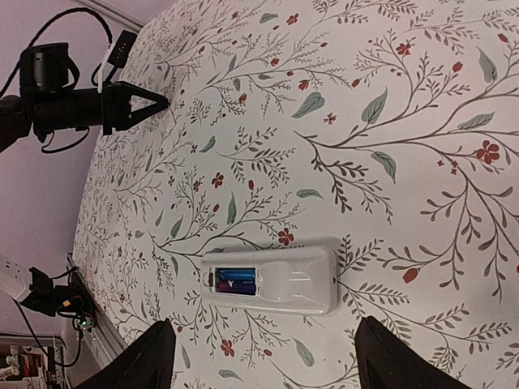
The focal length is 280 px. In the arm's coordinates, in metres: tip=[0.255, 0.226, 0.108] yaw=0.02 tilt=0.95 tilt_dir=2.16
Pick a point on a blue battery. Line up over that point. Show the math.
Blue battery: at (225, 275)
Spot straight below the gripper: (355, 306)
Gap right in the image: about -0.103 m
Gap up in the image: about 0.027 m
Image right, in the arm's axes = (cos(yaw), sin(yaw)) = (cos(0.02), sin(0.02)) = (1.000, 0.020)
Image up, in the arm's axes = (-sin(yaw), cos(yaw)) = (-0.020, 1.000)
Move = gap right * image right + gap up * image up = -0.103 * (1.000, 0.020) + 0.027 * (-0.020, 1.000) = (-0.104, 0.025) m
Goal = tip + move = (0.255, 0.226) + (-0.104, 0.025) = (0.151, 0.251) m
Length of the move = sqrt((-0.104)^2 + 0.025^2) = 0.107 m
Lined up before the move (within 0.02 m)? 0.107 >= 0.02, so no
